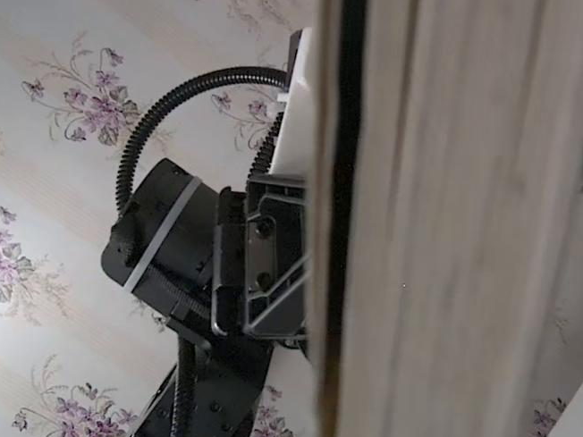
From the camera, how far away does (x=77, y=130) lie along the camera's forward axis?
777 mm

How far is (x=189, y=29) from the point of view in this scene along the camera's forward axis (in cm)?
77.0

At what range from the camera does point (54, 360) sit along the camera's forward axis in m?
0.795

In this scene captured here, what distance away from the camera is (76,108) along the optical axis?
775 mm

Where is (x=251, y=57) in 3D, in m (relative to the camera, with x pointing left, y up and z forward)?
(0.043, 0.188, 0.774)

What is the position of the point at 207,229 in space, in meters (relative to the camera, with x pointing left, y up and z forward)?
(0.045, -0.006, 0.357)

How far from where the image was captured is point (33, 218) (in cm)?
78.2

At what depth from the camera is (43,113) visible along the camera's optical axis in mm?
773

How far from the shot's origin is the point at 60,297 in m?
0.790

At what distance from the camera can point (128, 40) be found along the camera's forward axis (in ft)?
2.524

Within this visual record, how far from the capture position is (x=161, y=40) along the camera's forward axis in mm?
771
